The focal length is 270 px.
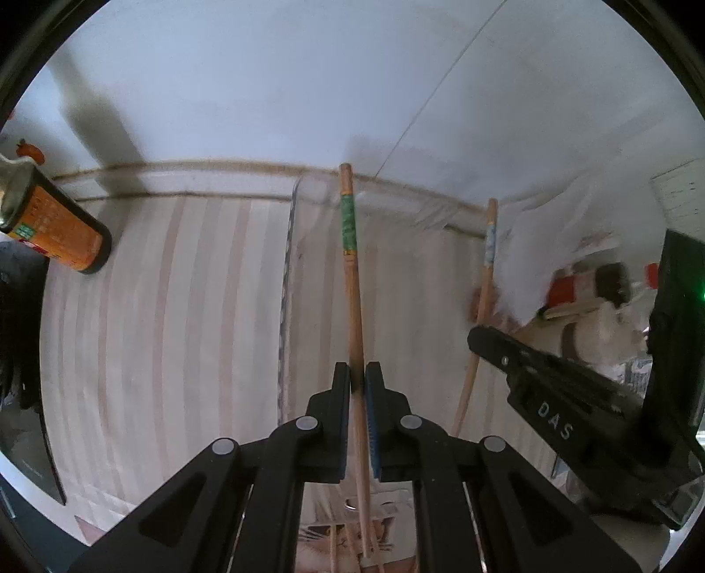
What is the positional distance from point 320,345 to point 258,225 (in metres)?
0.144

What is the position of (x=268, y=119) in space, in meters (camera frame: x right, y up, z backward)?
(-0.071, 0.145, -0.179)

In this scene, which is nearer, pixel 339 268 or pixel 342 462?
pixel 342 462

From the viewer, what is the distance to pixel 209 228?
10.11 inches

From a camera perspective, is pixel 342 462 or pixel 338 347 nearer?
pixel 342 462

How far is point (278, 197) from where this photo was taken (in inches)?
11.01

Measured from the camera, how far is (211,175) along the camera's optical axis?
0.233 meters

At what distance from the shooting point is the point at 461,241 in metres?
0.339

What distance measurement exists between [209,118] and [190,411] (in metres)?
0.279

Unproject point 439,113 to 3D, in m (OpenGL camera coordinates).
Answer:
(0.064, 0.140, -0.165)

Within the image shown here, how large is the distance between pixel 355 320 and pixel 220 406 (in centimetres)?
19.6

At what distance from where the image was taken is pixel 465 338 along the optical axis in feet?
1.057

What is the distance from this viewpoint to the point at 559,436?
7.0 cm

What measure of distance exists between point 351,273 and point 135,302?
25.3 centimetres

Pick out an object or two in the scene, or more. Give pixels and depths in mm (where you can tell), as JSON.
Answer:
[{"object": "cat-printed holder", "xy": [348, 529]}, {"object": "green patterned band", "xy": [349, 225]}, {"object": "striped wooden counter", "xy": [176, 331], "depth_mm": 233}]

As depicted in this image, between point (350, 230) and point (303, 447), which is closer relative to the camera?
point (303, 447)

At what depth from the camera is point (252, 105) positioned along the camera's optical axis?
16.0cm

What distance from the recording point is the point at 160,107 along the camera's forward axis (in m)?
0.137
